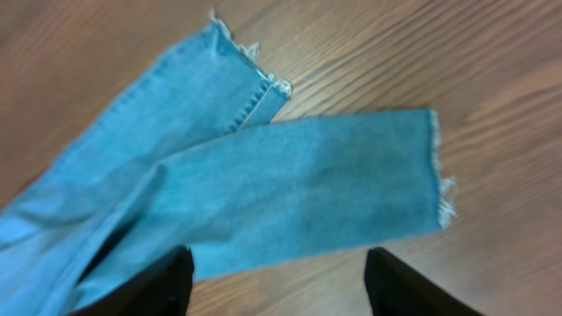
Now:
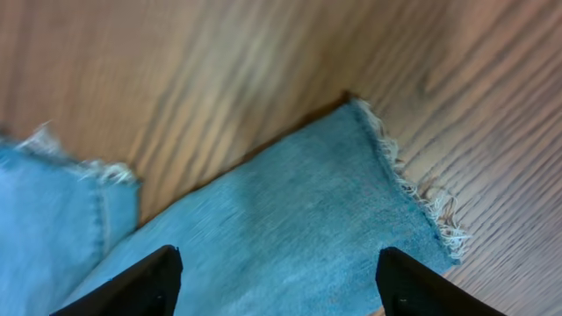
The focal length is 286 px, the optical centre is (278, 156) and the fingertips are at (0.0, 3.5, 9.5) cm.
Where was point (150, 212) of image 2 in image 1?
[281, 119]
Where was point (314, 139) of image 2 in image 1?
[401, 119]
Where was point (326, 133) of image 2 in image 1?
[408, 118]
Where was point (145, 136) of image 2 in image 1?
[309, 75]
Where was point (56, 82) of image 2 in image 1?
[282, 25]
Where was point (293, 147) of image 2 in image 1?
[388, 118]
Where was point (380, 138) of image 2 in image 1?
[435, 133]
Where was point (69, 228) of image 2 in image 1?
[229, 104]
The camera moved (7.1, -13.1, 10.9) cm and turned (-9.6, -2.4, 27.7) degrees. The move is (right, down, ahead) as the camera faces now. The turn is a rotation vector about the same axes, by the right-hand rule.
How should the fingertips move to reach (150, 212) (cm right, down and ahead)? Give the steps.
Same point in image 1: (281, 119)
Lens distortion: small
Corrected for the turn = (281, 119) rotated by (9.6, 2.4, -27.7) degrees = (263, 71)
Parallax in y = 71 - 212 = -141 px
Pixels from centre = 71 - 156 = -85 px
Depth = (focal length * move down - pixels from centre * move ahead) / parallax = (286 * (-13.1) - (-85) * 10.9) / (-141) = (-3746.6 - (-926.5)) / (-141) = -2820.1 / (-141) = 20.0 cm
Right of the camera = (x - centre x) * depth / focal length = (150 - 278) * 20.0 / 286 = -9.0 cm
Down from the camera = (y - centre y) * depth / focal length = (212 - 156) * 20.0 / 286 = 3.9 cm
Offset = (right, down, depth) - fingertips = (-9.0, 3.9, 20.0) - (0.0, 3.5, 9.5) = (-9.0, 0.4, 10.5) cm
Between the fingers? no
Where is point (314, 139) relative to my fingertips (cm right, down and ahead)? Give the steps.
Same point in image 1: (401, 119)
Lens distortion: small
Corrected for the turn = (401, 119) rotated by (9.6, 2.4, -27.7) degrees = (376, 9)
Parallax in y = 9 - 139 = -130 px
Pixels from centre = 9 - 156 = -147 px
Depth = (focal length * move down - pixels from centre * move ahead) / parallax = (286 * (-13.1) - (-147) * 10.9) / (-130) = (-3746.6 - (-1602.3)) / (-130) = -2144.3 / (-130) = 16.5 cm
Right of the camera = (x - centre x) * depth / focal length = (314 - 278) * 16.5 / 286 = 2.1 cm
Down from the camera = (y - centre y) * depth / focal length = (139 - 156) * 16.5 / 286 = -1.0 cm
Offset = (right, down, depth) - fingertips = (2.1, -1.0, 16.5) - (0.0, 3.5, 9.5) = (2.1, -4.5, 7.0) cm
Between the fingers? no
